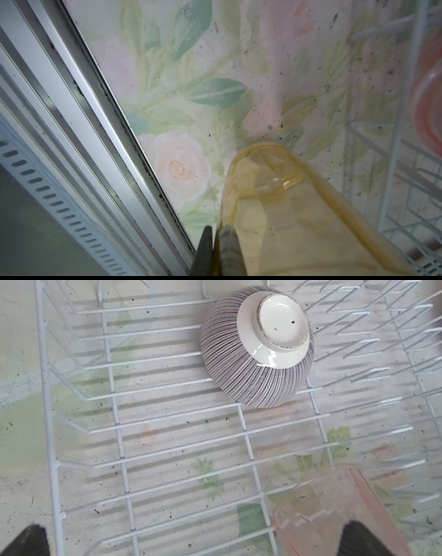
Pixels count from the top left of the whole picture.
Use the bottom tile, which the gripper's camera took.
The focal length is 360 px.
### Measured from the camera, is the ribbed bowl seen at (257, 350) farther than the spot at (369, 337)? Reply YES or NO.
NO

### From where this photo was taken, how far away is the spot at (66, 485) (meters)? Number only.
0.305

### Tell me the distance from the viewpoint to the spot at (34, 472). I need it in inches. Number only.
11.7

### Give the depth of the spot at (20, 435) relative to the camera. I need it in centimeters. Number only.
29.8

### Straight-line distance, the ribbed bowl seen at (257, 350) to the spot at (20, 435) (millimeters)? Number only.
206

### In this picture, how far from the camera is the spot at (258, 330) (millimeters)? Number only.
298

